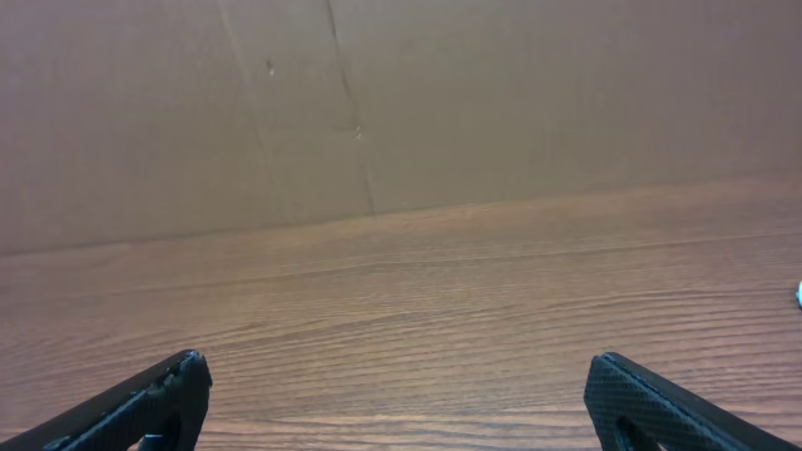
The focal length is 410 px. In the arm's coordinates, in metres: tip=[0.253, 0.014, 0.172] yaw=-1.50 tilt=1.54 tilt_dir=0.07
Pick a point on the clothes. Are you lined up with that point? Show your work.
Clothes: pixel (798, 295)
Going straight down, the gripper lands: below the image
Error right in the image: about 0.317 m
Error up in the image: about 0.213 m
Image right, in the arm's axes = (cos(yaw), sin(yaw)) = (cos(-1.50), sin(-1.50)) = (0.071, -0.997)
Image up, in the arm's axes = (-sin(yaw), cos(yaw)) = (0.997, 0.071)
Move = error right * image right + error up * image up = 0.317 * (0.071, -0.997) + 0.213 * (0.997, 0.071) = (0.235, -0.301) m
Target = tip + move = (0.253, 0.014) + (0.235, -0.301) = (0.488, -0.287) m
Distance to move = sqrt(0.235^2 + (-0.301)^2) = 0.382 m
Lined up (within 0.02 m)? 0.382 >= 0.02, so no
